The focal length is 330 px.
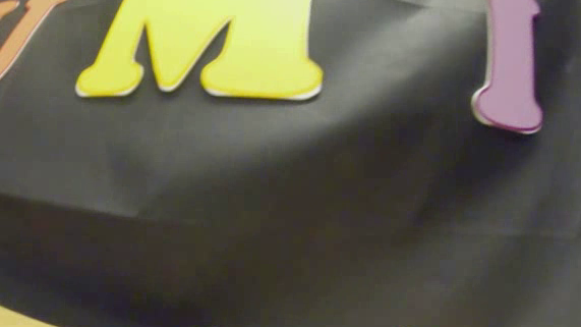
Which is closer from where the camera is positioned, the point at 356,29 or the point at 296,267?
the point at 296,267

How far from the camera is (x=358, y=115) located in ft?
1.217

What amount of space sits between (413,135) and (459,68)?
0.444 ft

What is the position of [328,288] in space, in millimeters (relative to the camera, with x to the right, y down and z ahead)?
(43, 165, 353)

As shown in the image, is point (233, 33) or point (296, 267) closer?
point (296, 267)

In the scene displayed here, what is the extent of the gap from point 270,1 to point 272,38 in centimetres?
7.8

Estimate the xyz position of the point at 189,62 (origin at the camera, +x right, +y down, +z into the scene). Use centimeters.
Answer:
(-12.8, -14.6, 38.3)

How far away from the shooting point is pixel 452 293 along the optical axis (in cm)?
35.7

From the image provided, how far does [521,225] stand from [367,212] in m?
0.237

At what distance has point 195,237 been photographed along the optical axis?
1.139ft

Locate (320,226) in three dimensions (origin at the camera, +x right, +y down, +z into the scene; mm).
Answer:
(33, 80, 359)

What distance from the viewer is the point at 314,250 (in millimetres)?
357

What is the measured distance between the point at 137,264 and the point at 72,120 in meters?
0.226

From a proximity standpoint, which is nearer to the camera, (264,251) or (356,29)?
(264,251)

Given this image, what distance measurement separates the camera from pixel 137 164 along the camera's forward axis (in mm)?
352

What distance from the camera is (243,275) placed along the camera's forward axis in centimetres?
34.9

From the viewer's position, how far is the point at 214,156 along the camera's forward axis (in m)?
0.357

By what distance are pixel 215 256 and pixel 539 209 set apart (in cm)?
45.2

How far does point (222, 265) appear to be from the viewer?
1.141ft

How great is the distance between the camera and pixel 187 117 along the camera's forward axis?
0.367 meters

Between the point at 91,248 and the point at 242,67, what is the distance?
0.309 m
